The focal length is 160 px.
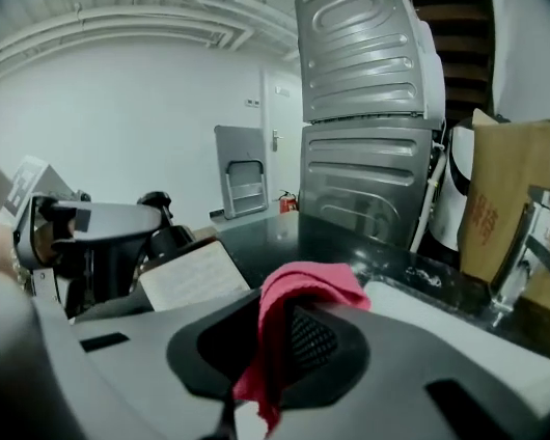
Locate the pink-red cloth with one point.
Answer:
(309, 281)

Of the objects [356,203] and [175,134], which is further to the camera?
[175,134]

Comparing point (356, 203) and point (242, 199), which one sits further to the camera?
point (242, 199)

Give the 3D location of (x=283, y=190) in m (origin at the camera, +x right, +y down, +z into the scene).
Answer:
(0.149, -0.505, 2.635)

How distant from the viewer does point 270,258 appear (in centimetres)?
25.5

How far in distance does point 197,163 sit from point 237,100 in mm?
996

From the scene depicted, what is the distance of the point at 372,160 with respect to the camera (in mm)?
457

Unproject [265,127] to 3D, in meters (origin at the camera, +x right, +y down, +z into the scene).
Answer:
(-0.145, -1.363, 2.087)

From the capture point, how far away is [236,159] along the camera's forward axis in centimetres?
176.6

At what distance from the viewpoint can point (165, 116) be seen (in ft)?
4.243

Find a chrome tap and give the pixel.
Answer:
[534,223]

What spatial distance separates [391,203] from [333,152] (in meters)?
0.288

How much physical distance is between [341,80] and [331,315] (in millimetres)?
689

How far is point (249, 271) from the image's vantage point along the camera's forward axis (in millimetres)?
227

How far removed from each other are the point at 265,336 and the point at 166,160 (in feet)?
6.347

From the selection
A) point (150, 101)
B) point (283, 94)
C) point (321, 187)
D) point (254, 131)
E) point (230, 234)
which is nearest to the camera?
point (230, 234)

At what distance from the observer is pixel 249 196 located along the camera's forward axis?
2000 millimetres

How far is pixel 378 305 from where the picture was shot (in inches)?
6.50

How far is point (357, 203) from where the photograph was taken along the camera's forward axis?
0.543 m
